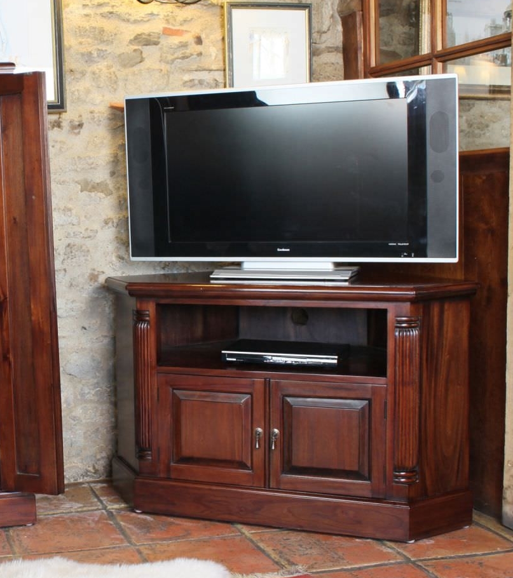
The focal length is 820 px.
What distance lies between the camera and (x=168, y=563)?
2488 millimetres

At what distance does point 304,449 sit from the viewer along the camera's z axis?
2.82 meters

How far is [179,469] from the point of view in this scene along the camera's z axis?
2950 mm

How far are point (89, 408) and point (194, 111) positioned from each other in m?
1.29

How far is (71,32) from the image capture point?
126 inches

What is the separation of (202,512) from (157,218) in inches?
43.3

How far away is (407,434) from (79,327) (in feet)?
4.63

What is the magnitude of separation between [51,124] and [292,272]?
1.15 m

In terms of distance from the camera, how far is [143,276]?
3.21 m

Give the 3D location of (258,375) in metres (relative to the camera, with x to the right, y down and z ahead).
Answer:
(0.01, 0.30, 2.83)

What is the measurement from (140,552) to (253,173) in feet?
4.47

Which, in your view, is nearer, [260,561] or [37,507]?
[260,561]

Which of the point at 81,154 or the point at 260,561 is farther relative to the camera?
the point at 81,154

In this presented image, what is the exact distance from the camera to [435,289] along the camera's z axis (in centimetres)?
265

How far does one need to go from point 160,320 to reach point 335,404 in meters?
0.79

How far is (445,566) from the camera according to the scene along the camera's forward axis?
2514 millimetres

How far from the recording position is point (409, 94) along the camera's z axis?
2.76 m

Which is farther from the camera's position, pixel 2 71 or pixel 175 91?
pixel 175 91

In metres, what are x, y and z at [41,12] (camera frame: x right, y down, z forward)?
(-0.83, -1.07, 3.13)

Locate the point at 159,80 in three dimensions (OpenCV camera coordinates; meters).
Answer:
(-0.40, -0.85, 3.33)

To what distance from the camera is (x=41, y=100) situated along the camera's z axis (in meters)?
2.72
